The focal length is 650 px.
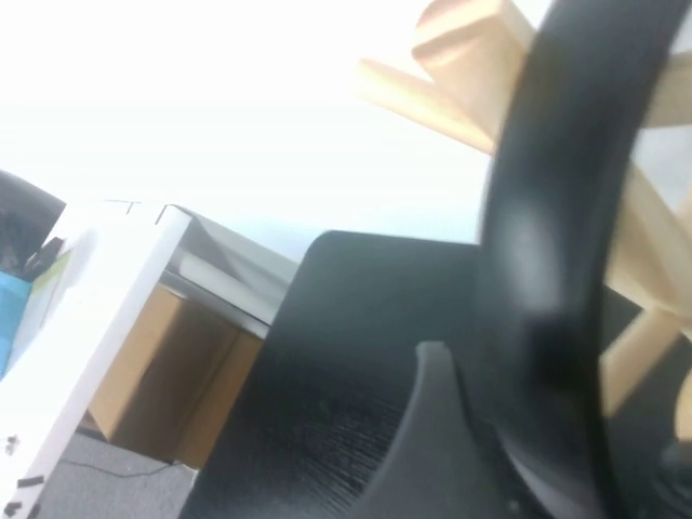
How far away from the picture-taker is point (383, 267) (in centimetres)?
70.3

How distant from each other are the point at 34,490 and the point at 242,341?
0.926 metres

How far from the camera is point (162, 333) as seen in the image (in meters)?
1.851

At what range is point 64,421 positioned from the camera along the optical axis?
1111mm

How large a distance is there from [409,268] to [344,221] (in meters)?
0.159

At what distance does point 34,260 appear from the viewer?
1729mm

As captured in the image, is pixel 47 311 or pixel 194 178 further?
pixel 47 311

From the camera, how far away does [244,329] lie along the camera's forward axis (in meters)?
1.975

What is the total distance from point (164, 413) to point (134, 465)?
0.693m

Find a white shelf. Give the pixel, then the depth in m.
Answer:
(97, 280), 1.331 m

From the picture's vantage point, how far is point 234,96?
2.150ft

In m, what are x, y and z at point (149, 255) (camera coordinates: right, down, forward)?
(-0.341, -0.020, 1.191)

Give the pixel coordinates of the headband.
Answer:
[562,205]

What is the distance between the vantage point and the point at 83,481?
241.3 cm

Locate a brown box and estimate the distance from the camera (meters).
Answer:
[163, 369], 1.867 meters

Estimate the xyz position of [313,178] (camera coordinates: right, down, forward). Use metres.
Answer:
(-0.027, -0.099, 0.732)

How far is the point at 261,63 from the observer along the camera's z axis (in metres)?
0.565

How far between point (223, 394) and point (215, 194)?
3.630 feet

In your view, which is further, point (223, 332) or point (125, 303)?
point (223, 332)

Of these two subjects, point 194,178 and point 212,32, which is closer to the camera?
point 212,32
